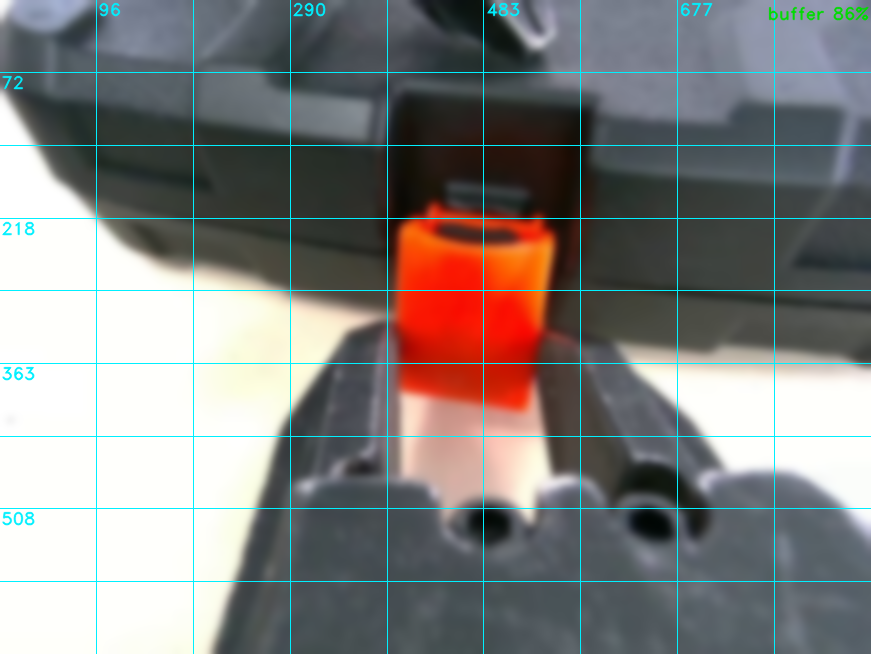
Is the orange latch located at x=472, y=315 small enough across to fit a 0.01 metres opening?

No

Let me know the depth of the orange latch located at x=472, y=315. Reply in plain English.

The camera depth at the orange latch located at x=472, y=315 is 0.101 metres.

